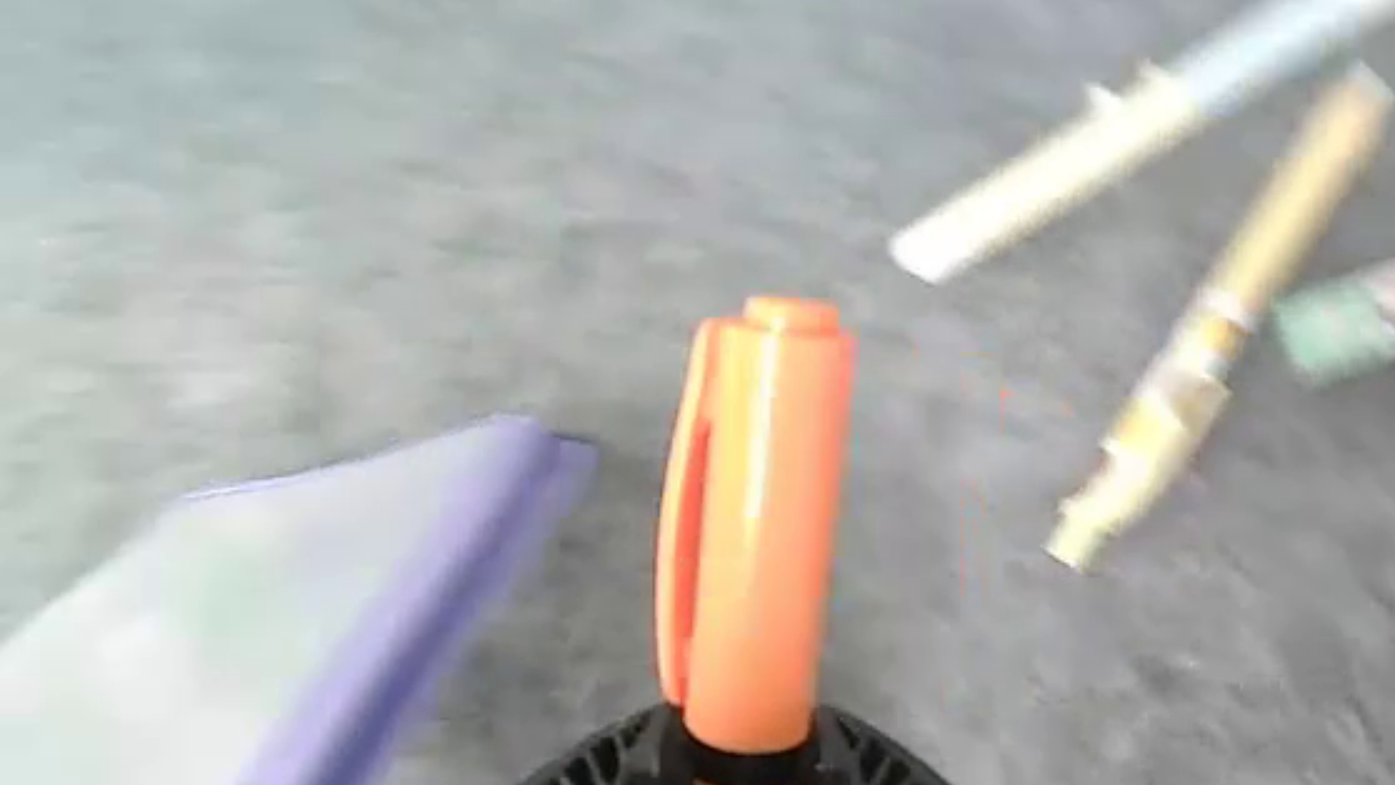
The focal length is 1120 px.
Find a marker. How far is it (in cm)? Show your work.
Location: (1168, 413)
Edges: (1072, 565), (1380, 81)
Apparent size = sqrt((1380 - 1072)^2 + (565 - 81)^2) = 574 px
Actual size ≈ 14.6 cm
Depth = focal length * actual size / apparent size = 1120 * 14.6 / 574 = 28.5 cm
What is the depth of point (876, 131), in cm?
32.1
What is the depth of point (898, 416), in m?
0.31
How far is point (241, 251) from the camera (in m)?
0.37
